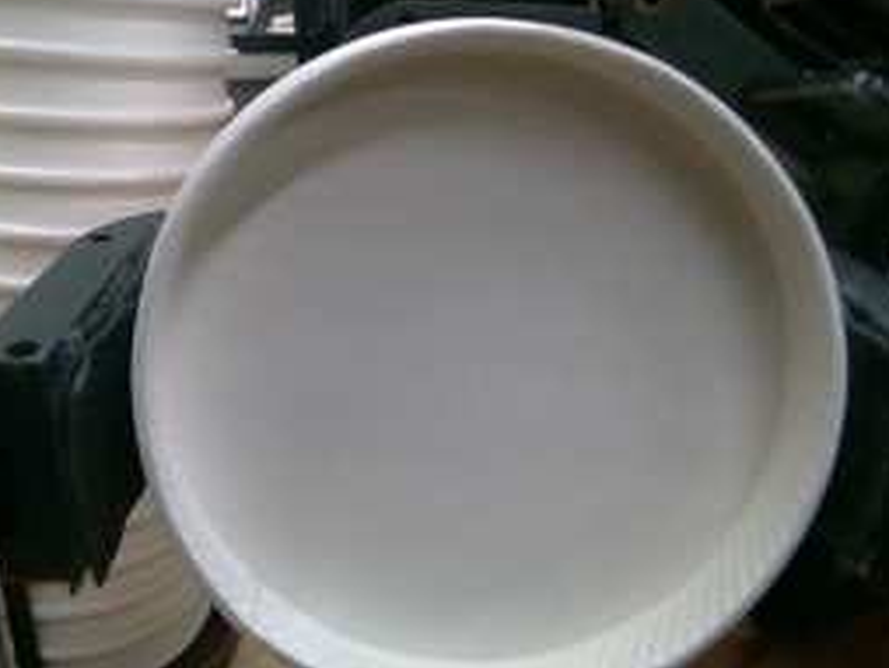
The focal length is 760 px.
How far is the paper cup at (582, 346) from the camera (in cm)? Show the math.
True size ~ 7.1 cm
Endpoints: (134, 346), (845, 346)
Size in the image = 845 - 134 = 711 px
Distance = focal length * true size / size in the image = 760 * 7.1 / 711 = 7.6 cm
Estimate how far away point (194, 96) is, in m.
0.194
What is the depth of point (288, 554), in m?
0.082
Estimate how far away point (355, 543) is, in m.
0.082
